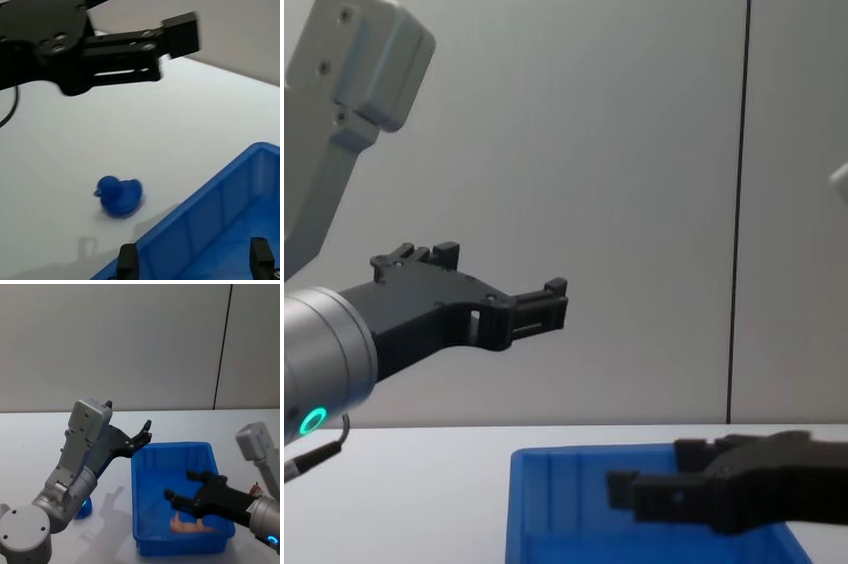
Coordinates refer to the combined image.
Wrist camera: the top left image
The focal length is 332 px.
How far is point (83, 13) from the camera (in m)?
0.173
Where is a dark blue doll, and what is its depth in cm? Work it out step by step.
Location: (118, 196)
Endpoints: (95, 194), (142, 201)
Apparent size = √((142 - 95)² + (201 - 194)²) = 48 px
Real size ≈ 5.3 cm
Distance from the camera = focal length × real size / apparent size = 332 × 5.3 / 48 = 36.7 cm
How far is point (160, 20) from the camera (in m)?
0.688
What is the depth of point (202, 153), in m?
0.456
